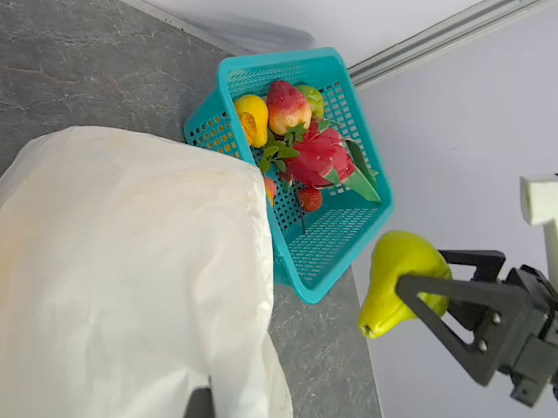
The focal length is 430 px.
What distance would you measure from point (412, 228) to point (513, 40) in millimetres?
330

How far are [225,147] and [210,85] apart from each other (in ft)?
0.519

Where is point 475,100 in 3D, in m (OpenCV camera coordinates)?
(0.320, -0.174, 0.787)

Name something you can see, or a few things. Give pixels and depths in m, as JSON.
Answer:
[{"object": "green pear", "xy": [396, 256], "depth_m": 0.384}, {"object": "fruit-filled teal basket", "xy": [315, 282], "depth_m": 0.510}]

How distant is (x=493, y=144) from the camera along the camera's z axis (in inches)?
30.44

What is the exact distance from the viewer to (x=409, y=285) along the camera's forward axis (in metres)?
0.354

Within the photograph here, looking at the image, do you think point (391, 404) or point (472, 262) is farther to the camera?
point (391, 404)

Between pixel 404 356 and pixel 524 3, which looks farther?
pixel 404 356

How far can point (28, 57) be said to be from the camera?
0.373m

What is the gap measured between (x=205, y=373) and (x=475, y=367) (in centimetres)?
28.6

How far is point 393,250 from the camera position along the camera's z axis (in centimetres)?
39.2

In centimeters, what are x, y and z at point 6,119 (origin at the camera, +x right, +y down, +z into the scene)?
(-24.1, -7.4, 34.5)

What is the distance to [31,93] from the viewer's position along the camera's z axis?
1.212 ft

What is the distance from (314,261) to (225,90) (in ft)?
0.767

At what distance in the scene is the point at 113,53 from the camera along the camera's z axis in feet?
1.510

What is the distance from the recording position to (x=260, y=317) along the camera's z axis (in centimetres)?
11.0

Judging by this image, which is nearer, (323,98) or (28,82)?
(28,82)

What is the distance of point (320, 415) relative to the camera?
2.067 feet
